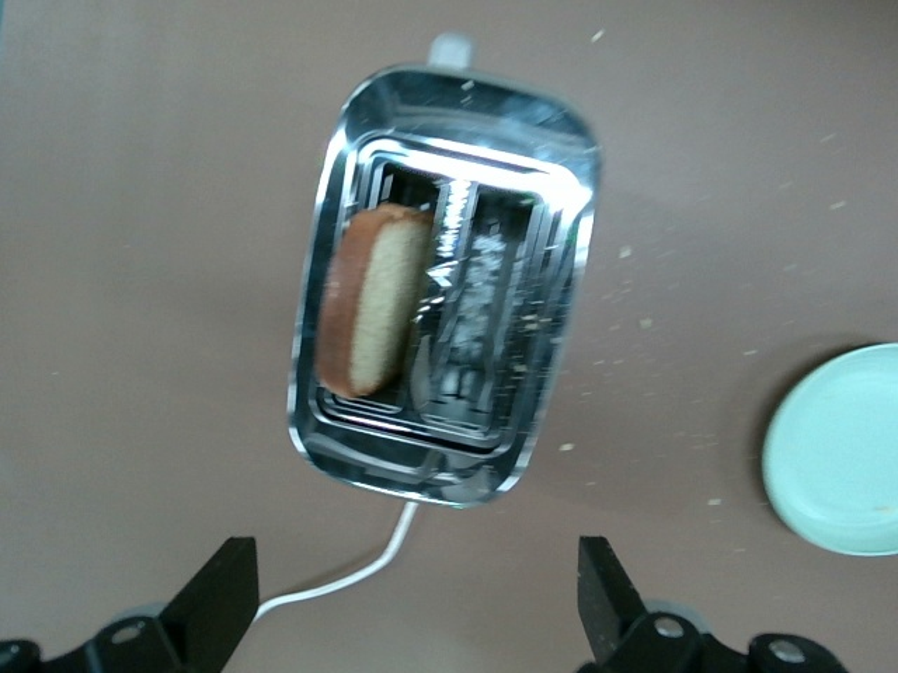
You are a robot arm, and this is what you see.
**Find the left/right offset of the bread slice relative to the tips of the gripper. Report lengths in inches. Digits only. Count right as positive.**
-1.2

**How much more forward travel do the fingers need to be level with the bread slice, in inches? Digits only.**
4.6

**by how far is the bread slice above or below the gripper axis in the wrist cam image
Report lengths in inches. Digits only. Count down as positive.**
-3.2

